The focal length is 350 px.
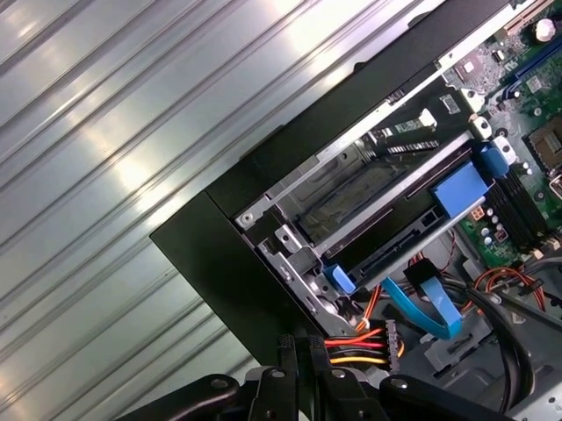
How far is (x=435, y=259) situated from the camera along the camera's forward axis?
356mm

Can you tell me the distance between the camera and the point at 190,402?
0.09 metres

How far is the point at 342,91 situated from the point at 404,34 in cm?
4.0

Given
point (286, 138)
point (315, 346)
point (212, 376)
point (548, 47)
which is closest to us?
point (212, 376)

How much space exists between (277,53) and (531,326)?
32.9 cm

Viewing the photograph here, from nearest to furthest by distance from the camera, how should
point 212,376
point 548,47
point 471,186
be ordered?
point 212,376, point 471,186, point 548,47

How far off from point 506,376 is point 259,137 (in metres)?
0.28

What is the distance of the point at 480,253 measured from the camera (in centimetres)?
34.8

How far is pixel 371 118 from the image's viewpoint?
0.17 meters

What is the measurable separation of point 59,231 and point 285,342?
29.3 cm

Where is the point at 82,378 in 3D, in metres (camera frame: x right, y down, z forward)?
(-0.202, 0.167, 0.351)

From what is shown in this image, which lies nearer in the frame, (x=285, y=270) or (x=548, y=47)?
(x=285, y=270)

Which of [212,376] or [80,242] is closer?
[212,376]

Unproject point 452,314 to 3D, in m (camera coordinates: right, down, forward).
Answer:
(0.084, 0.049, 0.168)

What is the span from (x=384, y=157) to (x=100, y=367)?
1.142ft

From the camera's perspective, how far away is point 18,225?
0.33 metres

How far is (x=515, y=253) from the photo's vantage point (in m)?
0.35

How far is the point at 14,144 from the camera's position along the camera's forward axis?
0.32m

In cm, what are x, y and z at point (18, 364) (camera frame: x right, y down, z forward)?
(-26.3, 15.0, 34.4)

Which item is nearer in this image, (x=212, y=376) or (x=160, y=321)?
(x=212, y=376)

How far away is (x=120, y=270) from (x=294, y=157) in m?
0.26

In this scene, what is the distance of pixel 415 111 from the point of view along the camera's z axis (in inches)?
9.06

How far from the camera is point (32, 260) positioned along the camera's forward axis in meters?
0.33
